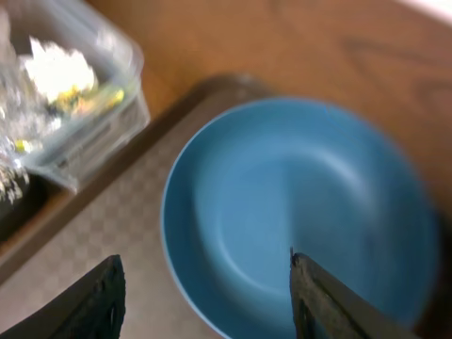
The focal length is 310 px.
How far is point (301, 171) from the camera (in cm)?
28.6
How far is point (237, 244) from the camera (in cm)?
27.0
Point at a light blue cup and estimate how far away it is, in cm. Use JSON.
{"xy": [290, 178], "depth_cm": 28.6}
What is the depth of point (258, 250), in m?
0.267
